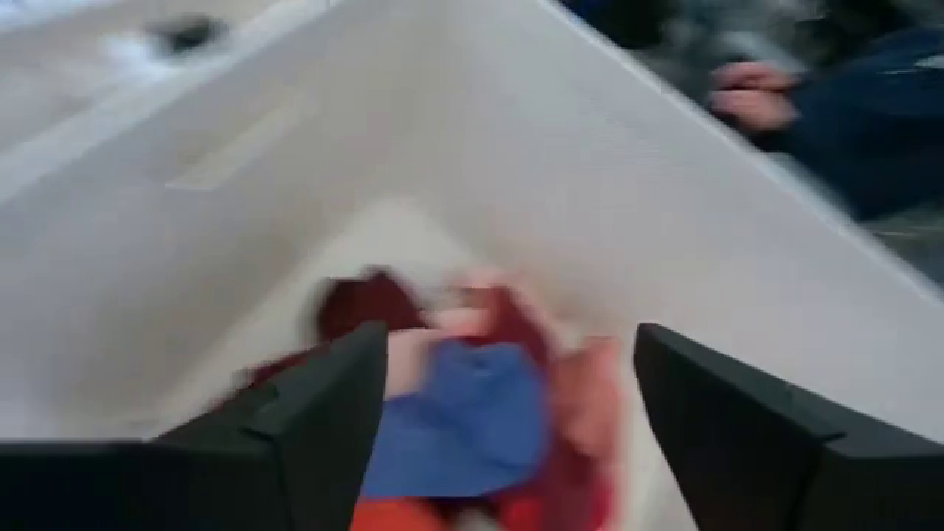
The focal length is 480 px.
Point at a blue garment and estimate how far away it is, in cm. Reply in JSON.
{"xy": [460, 443], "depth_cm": 25.3}
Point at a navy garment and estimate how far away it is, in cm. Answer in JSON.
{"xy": [863, 137], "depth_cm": 110.8}
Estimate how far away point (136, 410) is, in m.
0.285
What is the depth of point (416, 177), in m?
0.390
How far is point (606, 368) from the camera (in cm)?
35.6
